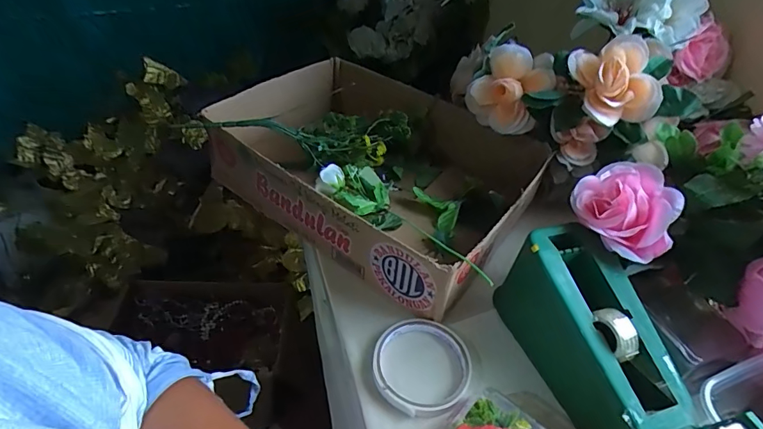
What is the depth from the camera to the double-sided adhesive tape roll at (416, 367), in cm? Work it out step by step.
Edge pixels: (371, 369), (472, 369)
Actual size across the view ~ 9.0 cm
Size in the image = 472 - 371 = 101 px
Focal length ~ 430 px
Distance = focal length * actual size / size in the image = 430 * 9.0 / 101 = 38.3 cm
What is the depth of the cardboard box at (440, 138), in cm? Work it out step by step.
Edge pixels: (206, 106), (469, 281)
Actual size across the view ~ 39.3 cm
Size in the image = sqrt((469 - 206)**2 + (281 - 106)**2) = 316 px
Distance = focal length * actual size / size in the image = 430 * 39.3 / 316 = 53.5 cm
